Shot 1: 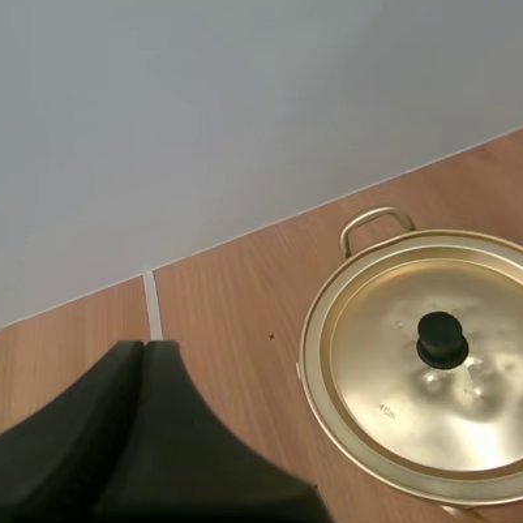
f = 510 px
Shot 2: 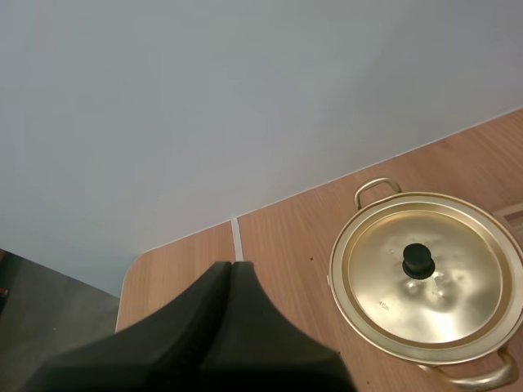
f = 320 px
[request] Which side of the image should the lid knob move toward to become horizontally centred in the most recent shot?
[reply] Left.
